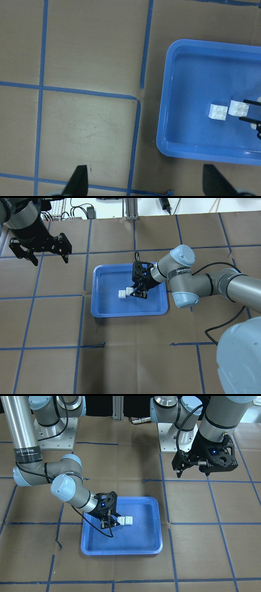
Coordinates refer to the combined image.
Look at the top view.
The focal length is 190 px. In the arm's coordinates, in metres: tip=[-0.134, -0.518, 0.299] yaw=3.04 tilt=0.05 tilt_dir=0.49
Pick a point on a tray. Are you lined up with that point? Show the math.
Tray: at (165, 123)
Spot straight below the gripper: (141, 105)
Offset right in the image ≈ 0.057 m
Offset up in the image ≈ -0.041 m
Image right, in the arm's axes = (cos(yaw), sin(yaw)) = (cos(3.04), sin(3.04)) = (-0.995, 0.101)
Image up, in the arm's axes = (-sin(yaw), cos(yaw)) = (-0.101, -0.995)
Move = offset right × image right + offset up × image up = 0.057 × (-0.995, 0.101) + (-0.041) × (-0.101, -0.995) = (-0.053, 0.047) m
Target = tip + move = (-0.134, -0.518) + (-0.053, 0.047) = (-0.187, -0.471) m
Length of the move = √((-0.053)² + 0.047²) = 0.071 m
Lined up (within 0.02 m)? 0.071 ≥ 0.02, so no
